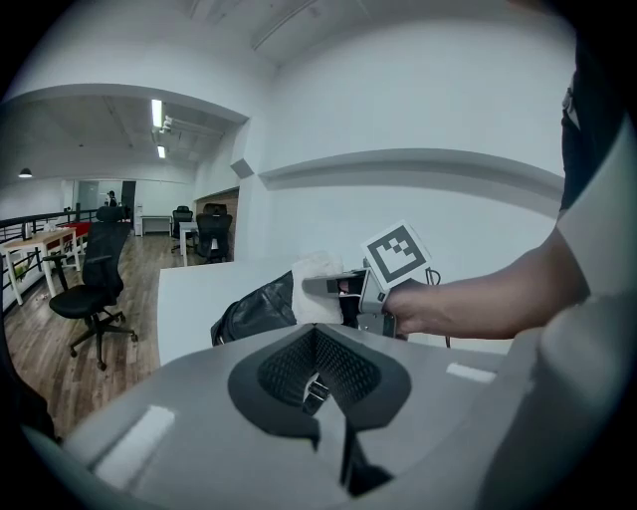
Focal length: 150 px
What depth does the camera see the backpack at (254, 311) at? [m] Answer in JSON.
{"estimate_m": 0.356}
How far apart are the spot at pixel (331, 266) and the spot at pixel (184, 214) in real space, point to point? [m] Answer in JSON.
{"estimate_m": 4.237}
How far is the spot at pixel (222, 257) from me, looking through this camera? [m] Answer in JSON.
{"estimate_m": 2.172}
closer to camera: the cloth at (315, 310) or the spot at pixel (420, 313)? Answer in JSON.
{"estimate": "spot at pixel (420, 313)"}
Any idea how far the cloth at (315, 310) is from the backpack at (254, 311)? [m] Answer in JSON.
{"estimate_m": 0.200}
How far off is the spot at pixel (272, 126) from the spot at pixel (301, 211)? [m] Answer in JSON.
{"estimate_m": 1.027}
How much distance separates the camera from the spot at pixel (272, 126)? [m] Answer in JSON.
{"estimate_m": 1.272}
